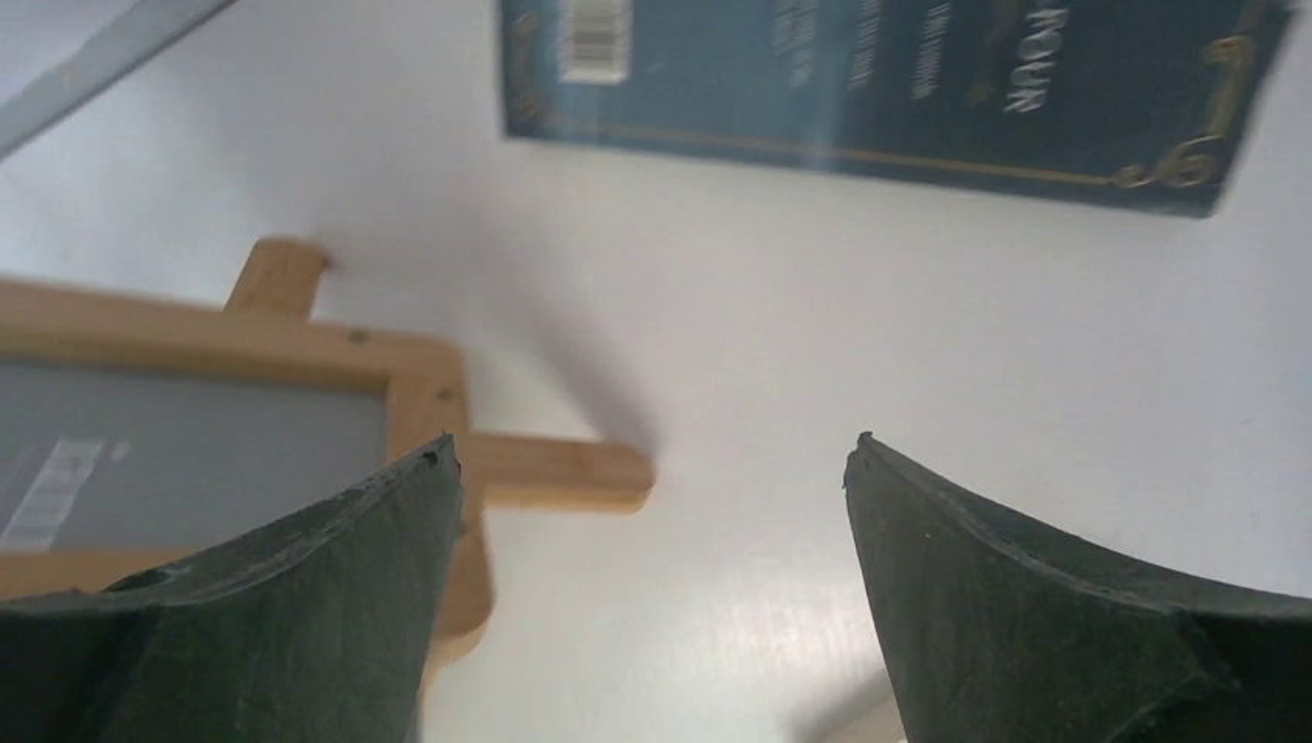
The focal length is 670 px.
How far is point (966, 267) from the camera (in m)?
0.200
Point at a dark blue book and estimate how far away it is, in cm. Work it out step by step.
Position in the image: (882, 78)
Opposite edges: (502, 109), (1250, 109)
Span in the image = 1250 - 502 = 748 px
Physical span ≈ 20.7 cm
Distance = focal length * physical span / span in the image = 670 * 20.7 / 748 = 18.5 cm
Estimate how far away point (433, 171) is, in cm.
27.4
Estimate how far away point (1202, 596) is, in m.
0.065
